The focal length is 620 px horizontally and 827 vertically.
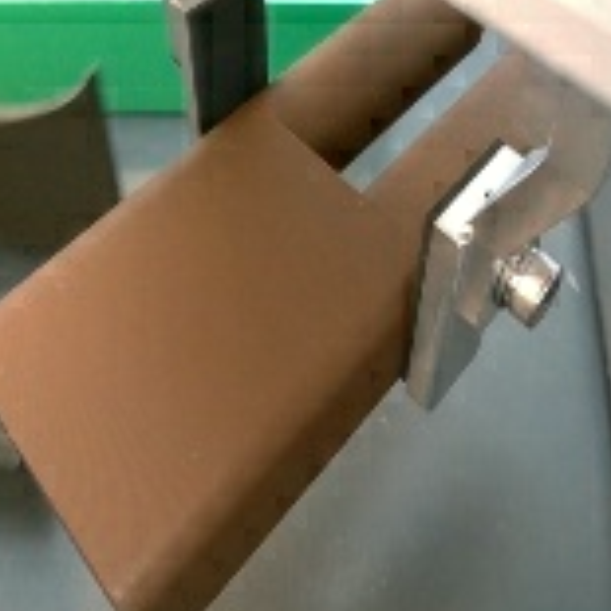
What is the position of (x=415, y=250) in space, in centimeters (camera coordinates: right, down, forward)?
(2.3, -0.8, 12.9)

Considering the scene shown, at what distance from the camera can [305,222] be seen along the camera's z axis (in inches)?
5.24

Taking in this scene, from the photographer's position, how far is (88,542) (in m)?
0.099

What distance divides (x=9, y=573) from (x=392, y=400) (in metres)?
0.150

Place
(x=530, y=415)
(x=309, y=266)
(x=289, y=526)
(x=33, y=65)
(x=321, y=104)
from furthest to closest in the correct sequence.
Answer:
(x=33, y=65) > (x=530, y=415) > (x=289, y=526) > (x=321, y=104) > (x=309, y=266)

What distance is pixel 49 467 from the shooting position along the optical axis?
10.6 centimetres

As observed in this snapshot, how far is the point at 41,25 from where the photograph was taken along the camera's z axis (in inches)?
12.41

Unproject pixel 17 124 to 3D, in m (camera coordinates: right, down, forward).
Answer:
(-0.113, -0.053, 0.243)

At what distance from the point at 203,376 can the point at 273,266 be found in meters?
0.024

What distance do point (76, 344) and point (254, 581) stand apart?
114 millimetres

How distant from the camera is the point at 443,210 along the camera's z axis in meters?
0.110

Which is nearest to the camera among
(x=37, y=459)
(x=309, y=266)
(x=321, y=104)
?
(x=37, y=459)

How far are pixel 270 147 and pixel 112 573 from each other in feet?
0.264

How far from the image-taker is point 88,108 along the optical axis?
0.235 m

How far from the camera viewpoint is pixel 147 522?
10.0 centimetres

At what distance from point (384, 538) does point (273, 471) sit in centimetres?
11.9

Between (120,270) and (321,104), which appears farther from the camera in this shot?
(321,104)

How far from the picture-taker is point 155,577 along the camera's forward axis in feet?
0.318

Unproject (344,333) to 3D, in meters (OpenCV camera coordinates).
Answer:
(0.008, 0.004, 0.119)

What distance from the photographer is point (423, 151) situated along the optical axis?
14.7 centimetres

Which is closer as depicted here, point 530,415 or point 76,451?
point 76,451

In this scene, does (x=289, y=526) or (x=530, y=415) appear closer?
(x=289, y=526)

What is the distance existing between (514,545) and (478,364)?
0.062 m
